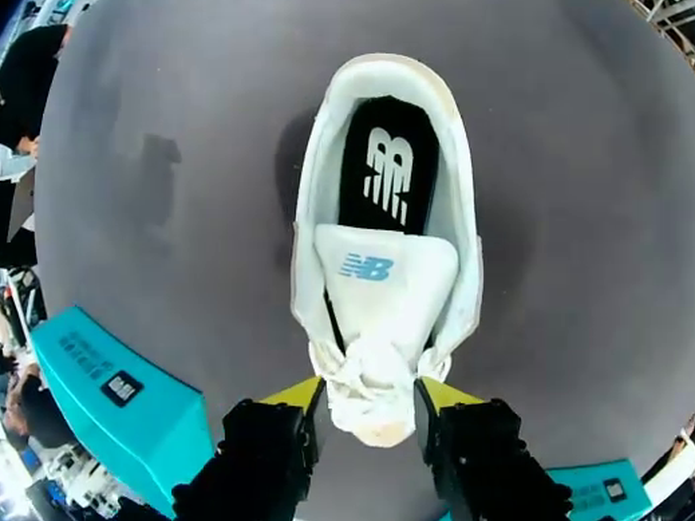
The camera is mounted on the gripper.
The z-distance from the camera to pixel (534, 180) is 18 centimeters.
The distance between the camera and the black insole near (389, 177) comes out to 17 centimeters.
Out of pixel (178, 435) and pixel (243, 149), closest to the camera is pixel (243, 149).
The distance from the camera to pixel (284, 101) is 21 centimeters.
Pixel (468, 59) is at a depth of 17 centimeters.
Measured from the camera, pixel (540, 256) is 20 centimeters away.
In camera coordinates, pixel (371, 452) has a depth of 29 centimeters.
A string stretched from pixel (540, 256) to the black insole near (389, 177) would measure 15 centimeters.
